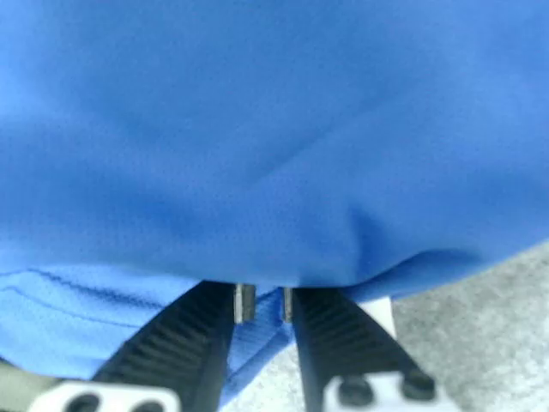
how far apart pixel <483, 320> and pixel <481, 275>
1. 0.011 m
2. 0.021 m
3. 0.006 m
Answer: 2
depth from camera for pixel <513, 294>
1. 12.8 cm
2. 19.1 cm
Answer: 1
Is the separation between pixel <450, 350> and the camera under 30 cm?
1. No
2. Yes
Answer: 2
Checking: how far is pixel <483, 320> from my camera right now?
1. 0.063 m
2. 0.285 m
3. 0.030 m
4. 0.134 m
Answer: 4
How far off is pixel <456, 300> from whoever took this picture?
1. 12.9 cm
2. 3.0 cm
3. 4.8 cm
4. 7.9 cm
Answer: 1
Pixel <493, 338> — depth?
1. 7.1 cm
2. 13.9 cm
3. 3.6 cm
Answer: 2
